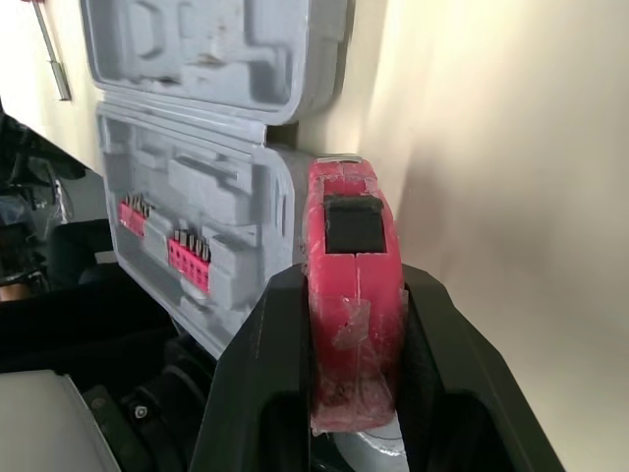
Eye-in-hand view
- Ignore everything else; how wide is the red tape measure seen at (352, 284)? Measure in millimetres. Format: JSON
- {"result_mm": 17}
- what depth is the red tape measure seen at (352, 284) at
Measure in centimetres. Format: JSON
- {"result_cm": 6.7}
